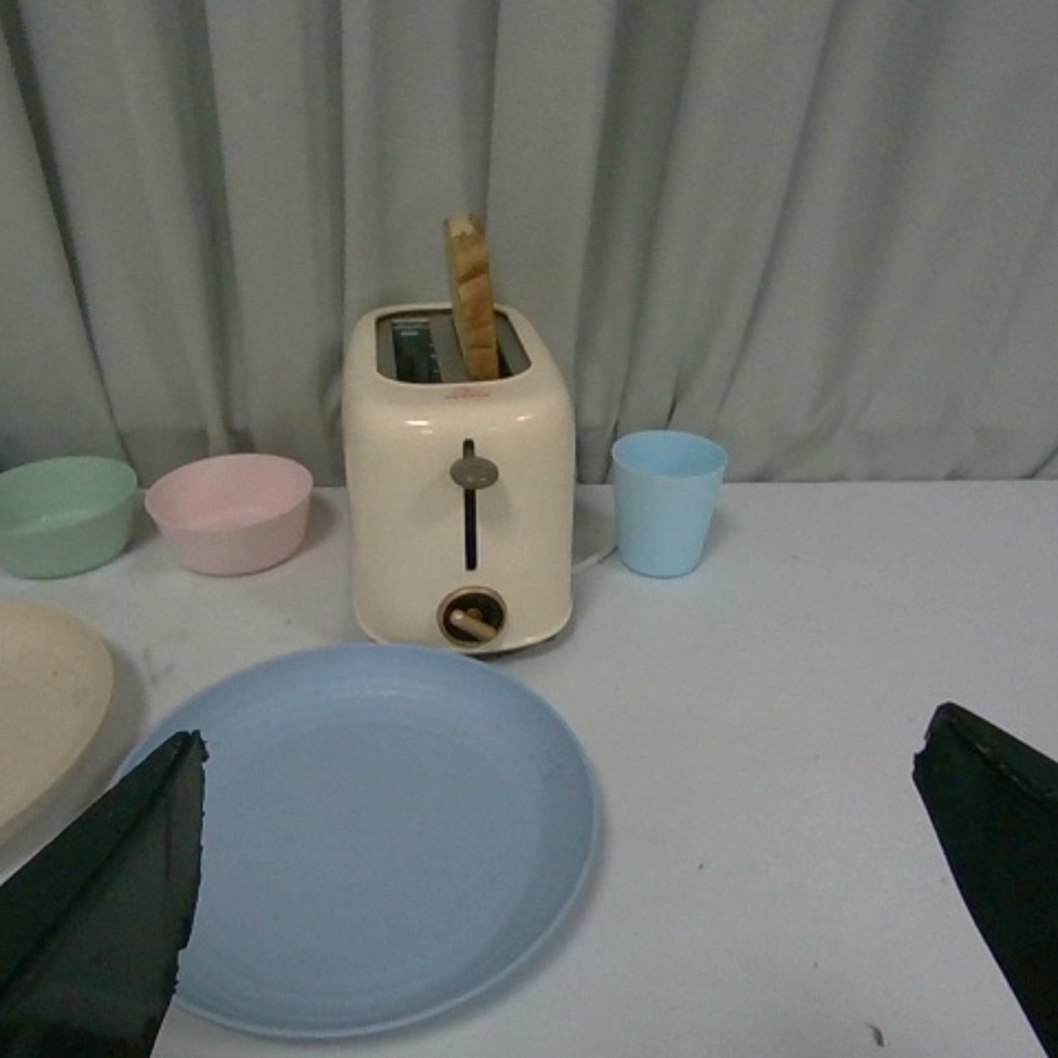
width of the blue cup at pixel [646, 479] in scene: 7cm
